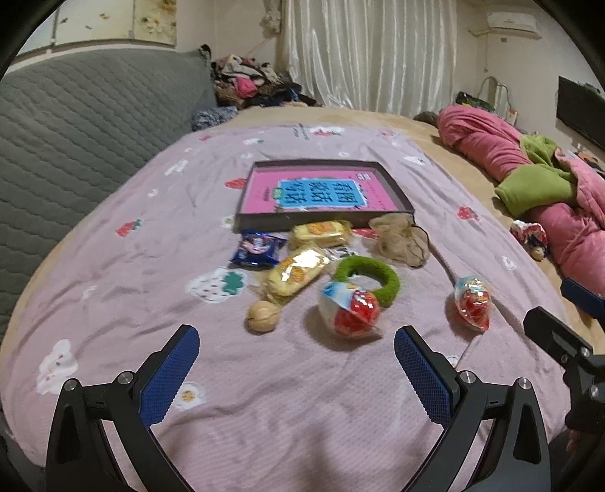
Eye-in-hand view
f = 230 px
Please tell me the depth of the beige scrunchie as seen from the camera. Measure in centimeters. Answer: 30.2 centimeters
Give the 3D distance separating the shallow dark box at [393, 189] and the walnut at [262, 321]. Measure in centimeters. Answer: 38.5 centimeters
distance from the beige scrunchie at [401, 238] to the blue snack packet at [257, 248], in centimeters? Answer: 19.7 centimeters
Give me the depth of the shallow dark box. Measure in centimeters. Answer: 44.9 centimeters
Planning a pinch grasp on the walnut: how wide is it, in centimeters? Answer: 3.3 centimeters
